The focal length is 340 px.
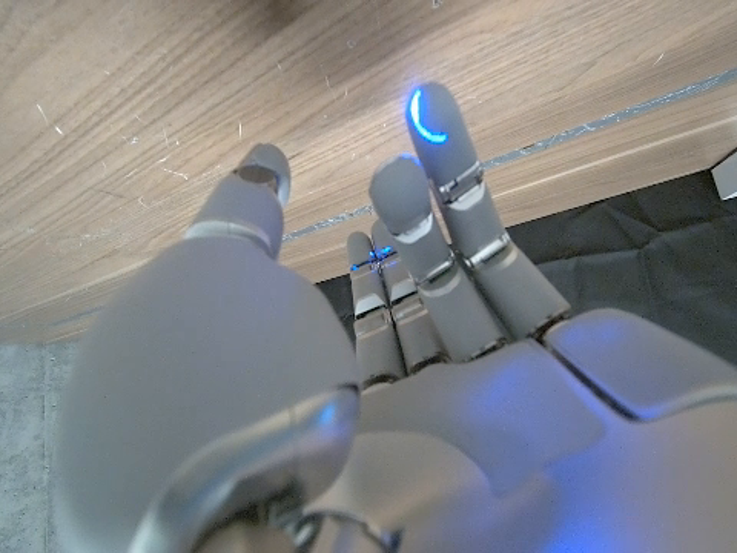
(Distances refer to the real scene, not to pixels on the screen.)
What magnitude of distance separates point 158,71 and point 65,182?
13.4 centimetres

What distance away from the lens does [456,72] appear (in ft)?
0.68

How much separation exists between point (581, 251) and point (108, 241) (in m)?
0.60

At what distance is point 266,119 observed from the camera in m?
0.22

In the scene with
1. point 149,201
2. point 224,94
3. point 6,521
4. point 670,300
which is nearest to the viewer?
point 224,94

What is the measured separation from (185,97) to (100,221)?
184mm

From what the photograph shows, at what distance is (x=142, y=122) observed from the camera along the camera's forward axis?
0.21m

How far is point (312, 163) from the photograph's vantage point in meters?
0.28

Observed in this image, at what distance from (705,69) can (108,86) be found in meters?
0.39

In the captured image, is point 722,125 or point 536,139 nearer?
point 536,139

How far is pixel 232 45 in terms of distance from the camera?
17.0 cm

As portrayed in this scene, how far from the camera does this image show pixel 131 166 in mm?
246

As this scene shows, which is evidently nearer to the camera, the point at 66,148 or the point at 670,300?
the point at 66,148

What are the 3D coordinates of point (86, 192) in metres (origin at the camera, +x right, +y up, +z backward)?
(-0.209, 0.057, -0.269)

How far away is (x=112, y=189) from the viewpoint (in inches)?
10.64

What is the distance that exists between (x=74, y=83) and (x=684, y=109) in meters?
0.44

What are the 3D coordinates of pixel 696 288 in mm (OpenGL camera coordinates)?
(448, -14, -441)

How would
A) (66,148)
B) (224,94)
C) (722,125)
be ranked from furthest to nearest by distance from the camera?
(722,125) → (66,148) → (224,94)

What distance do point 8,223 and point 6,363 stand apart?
71.6cm

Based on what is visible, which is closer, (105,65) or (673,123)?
(105,65)

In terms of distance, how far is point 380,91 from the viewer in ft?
0.70

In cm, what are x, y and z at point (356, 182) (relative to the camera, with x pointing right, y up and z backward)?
(-1.0, 8.1, -32.1)

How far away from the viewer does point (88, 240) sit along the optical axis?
0.35 meters
